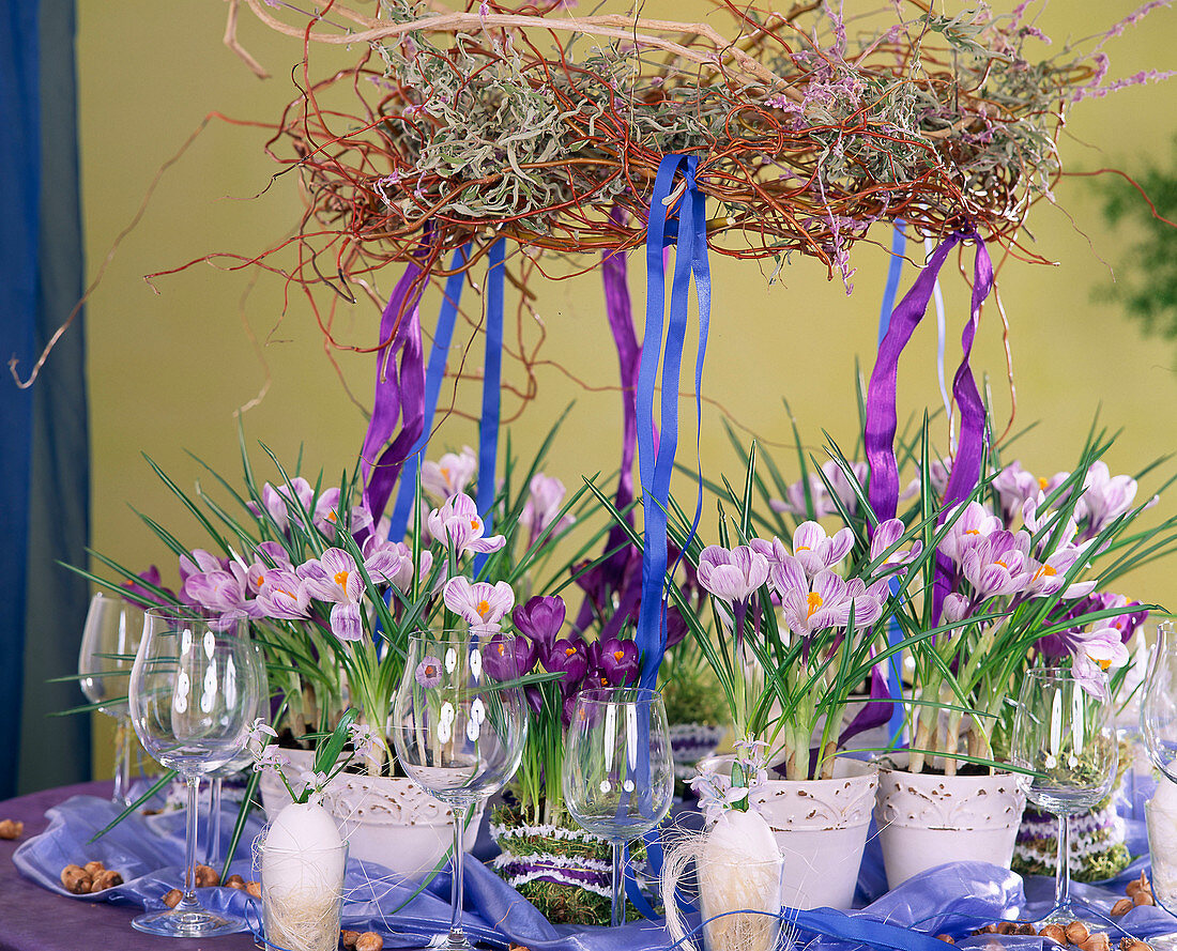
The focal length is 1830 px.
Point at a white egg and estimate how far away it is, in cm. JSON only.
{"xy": [303, 853], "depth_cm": 117.7}
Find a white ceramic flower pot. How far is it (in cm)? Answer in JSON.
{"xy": [395, 823], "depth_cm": 131.0}
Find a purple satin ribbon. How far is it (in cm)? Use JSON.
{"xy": [960, 389], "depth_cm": 136.1}
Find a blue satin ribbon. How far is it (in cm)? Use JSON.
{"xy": [672, 372], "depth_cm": 129.2}
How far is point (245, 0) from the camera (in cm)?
129.5
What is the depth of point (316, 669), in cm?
140.3
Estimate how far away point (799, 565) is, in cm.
122.6
